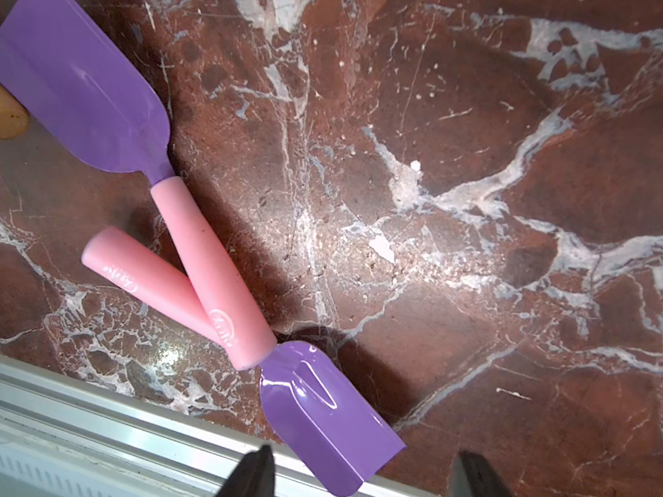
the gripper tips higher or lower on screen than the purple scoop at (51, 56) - lower
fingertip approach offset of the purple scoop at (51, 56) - 15.8 cm
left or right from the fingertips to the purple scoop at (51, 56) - left
